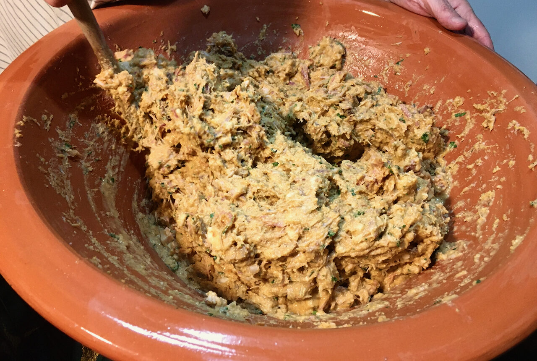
distance between the shredded meat at (283, 172) and point (117, 38) - 203 mm.
the shredded meat distance to camera - 384 mm.
depth of point (332, 225) - 347 mm.
depth reading for point (117, 38) - 414 mm.
depth of point (312, 127) - 425 mm.
distance from camera to point (70, 52) - 378 mm.
real distance point (70, 52) to point (332, 225) - 266 mm.
